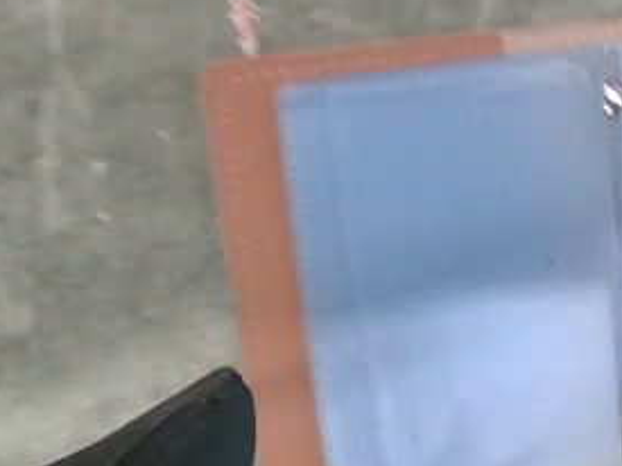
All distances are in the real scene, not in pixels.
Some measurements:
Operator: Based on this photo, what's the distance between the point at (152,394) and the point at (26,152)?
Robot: 5 cm
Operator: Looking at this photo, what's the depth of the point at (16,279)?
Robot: 20 cm
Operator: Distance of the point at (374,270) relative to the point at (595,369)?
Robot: 6 cm
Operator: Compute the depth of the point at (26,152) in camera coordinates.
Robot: 19 cm
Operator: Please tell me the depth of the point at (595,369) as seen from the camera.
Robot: 21 cm
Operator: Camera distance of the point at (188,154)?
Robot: 19 cm
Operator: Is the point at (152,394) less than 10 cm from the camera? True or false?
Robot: False
